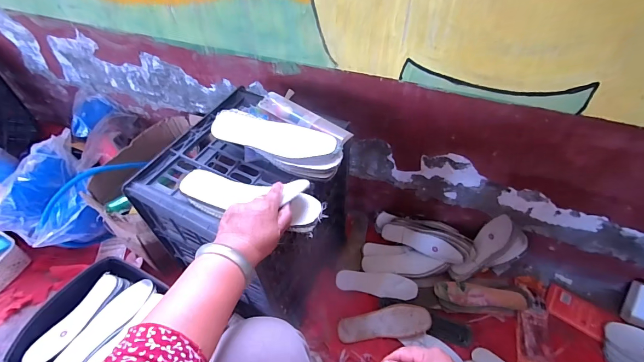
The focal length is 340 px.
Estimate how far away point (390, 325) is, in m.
0.844
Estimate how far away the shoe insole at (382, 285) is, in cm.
90.5
